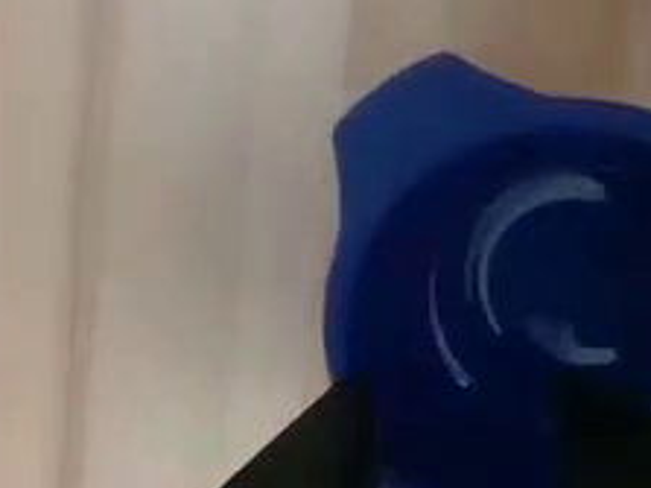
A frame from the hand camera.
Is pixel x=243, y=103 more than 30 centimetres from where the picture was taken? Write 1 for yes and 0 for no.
0
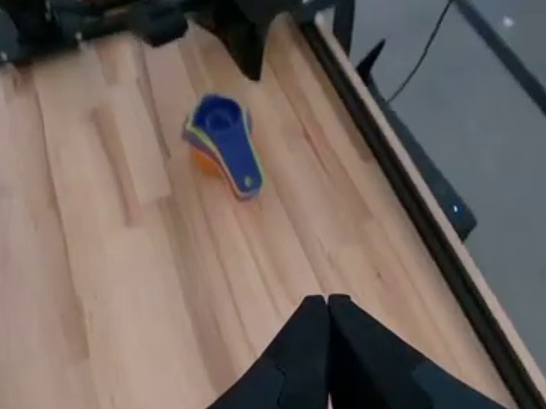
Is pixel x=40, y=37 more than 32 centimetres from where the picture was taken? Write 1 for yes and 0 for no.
1
